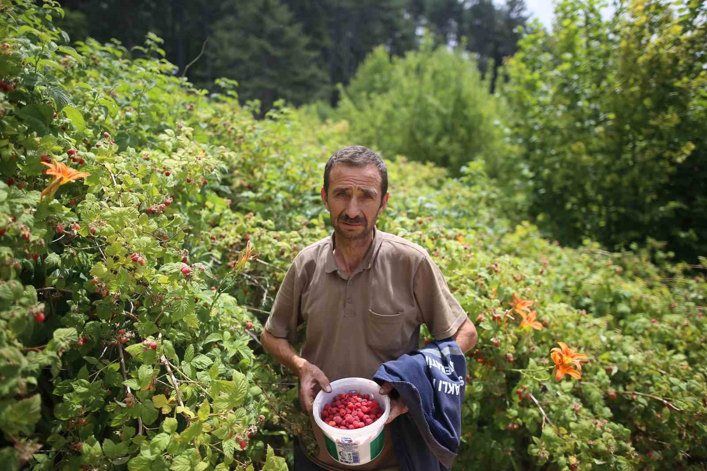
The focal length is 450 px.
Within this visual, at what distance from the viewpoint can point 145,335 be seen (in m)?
1.67

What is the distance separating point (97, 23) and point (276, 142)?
853 inches

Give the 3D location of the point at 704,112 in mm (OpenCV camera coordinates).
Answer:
(3970, -1392, 5129)

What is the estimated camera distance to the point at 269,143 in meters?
3.74

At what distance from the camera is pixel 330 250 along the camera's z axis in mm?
2084

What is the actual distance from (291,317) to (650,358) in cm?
226

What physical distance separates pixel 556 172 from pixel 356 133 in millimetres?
5192

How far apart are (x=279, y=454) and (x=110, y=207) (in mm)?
1554

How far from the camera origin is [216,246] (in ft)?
8.54

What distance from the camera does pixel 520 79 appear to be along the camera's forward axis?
7480 millimetres

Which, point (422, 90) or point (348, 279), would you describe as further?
point (422, 90)

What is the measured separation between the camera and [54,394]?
1.69m

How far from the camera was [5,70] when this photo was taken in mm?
1546

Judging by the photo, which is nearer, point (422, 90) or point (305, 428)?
point (305, 428)

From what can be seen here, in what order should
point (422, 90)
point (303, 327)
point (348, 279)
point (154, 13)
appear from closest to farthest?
point (348, 279) < point (303, 327) < point (422, 90) < point (154, 13)

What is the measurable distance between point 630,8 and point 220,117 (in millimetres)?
5349

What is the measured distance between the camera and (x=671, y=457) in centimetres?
257

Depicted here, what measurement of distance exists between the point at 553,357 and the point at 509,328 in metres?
0.36

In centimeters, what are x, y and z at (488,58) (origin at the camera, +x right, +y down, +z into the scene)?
(1412, -1850, 4728)

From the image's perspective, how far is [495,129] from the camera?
946 cm

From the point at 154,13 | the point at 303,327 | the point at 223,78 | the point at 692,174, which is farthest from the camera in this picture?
the point at 154,13

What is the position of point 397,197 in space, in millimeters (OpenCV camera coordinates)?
(377, -324, 3846)

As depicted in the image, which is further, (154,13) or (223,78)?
(154,13)
